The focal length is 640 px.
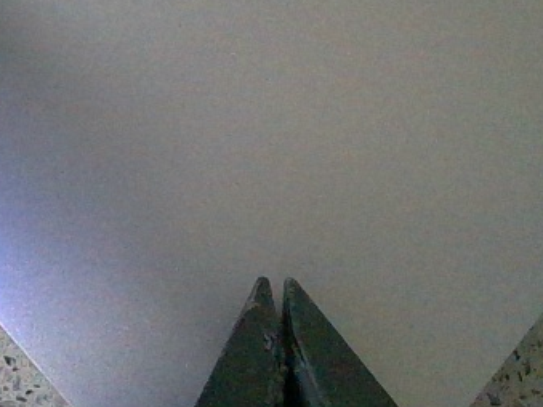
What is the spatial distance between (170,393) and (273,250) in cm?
2.9

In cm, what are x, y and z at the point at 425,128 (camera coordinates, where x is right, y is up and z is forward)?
(2.7, 1.3, 11.5)

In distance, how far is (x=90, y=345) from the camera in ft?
0.360

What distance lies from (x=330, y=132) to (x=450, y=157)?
0.069ft

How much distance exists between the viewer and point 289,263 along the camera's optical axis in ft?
0.362

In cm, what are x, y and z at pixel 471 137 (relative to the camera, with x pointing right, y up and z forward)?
(3.5, 1.2, 11.5)

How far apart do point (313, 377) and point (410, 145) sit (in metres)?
0.051

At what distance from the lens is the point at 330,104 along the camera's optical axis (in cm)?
11.5

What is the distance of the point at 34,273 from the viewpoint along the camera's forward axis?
0.114 m

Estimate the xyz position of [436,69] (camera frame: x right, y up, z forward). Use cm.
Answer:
(2.9, 2.4, 11.6)

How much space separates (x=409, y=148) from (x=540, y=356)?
0.067 m

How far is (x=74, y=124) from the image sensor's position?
118mm

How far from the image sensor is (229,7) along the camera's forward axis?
0.394ft

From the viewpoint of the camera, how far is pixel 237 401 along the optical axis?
73 millimetres

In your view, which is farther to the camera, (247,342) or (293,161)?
(293,161)

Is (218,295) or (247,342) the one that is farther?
(218,295)

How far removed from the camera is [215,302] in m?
0.109

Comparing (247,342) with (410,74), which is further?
(410,74)

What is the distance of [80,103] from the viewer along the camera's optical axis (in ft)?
0.388

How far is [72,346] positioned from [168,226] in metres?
0.027

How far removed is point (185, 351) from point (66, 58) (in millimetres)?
60
